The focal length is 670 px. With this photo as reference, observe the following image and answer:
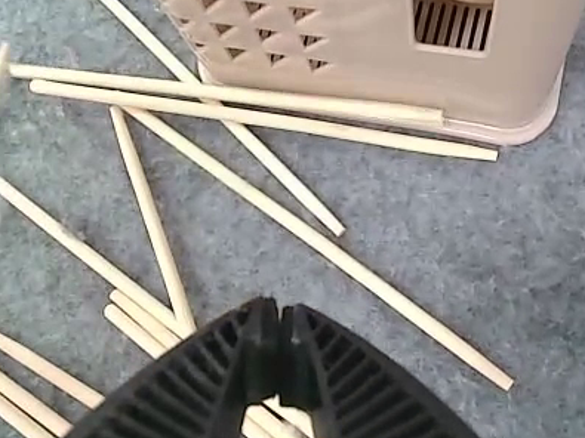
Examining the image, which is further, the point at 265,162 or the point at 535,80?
the point at 265,162

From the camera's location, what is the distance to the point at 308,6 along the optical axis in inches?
7.88

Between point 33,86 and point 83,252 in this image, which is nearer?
point 83,252

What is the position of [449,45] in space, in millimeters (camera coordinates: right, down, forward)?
(48, -53, 202)

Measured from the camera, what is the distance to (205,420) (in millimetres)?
99

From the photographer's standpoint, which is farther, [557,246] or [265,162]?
[265,162]

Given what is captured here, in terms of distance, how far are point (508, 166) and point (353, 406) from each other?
0.545ft

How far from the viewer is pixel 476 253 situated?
23.6cm

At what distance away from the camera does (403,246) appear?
0.796ft

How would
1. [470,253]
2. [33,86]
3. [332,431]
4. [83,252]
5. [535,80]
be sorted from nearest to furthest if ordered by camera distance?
[332,431]
[535,80]
[470,253]
[83,252]
[33,86]

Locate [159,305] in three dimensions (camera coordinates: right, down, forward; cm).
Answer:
(-4.9, 3.2, 25.1)

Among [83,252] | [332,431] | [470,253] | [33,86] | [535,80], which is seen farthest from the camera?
[33,86]

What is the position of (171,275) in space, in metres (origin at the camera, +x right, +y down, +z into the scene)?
(-0.045, 0.021, 0.252)

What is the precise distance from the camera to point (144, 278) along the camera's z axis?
25.9 centimetres

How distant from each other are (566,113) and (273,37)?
113 mm

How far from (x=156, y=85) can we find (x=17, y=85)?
0.066m

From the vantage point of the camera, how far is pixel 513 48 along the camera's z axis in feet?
0.626

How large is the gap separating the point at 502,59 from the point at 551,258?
7.5 cm

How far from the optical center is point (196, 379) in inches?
4.23

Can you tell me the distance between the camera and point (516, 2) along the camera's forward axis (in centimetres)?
17.0

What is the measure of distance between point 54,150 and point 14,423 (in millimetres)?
109

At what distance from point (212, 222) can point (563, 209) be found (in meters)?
0.131

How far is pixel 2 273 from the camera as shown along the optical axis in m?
0.273
